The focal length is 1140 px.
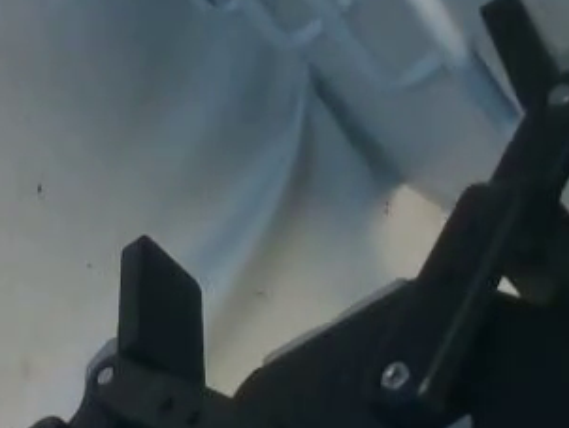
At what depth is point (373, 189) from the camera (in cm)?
56.2

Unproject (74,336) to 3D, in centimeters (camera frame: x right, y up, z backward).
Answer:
(-9.9, -5.8, -53.3)

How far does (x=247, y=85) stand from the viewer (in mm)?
527

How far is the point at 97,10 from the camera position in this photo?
1.618ft

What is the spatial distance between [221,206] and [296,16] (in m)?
0.103

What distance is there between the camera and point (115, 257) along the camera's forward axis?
0.530 metres

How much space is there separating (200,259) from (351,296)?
0.276 ft

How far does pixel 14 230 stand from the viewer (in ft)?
1.667

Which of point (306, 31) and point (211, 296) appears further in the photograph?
point (211, 296)

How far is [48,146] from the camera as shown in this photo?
503 millimetres

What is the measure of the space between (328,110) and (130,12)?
10.5 cm

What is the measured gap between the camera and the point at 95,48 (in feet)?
1.632

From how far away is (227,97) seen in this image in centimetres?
52.5

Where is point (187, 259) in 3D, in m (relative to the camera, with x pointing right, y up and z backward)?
(-0.045, -0.021, -0.538)

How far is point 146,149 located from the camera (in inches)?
20.42

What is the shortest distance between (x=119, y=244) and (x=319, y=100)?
0.374 ft

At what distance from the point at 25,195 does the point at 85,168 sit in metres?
0.029

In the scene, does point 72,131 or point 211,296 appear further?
point 211,296

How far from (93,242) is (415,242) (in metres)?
0.162

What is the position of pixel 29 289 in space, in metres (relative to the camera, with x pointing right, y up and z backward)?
(-0.117, -0.034, -0.519)
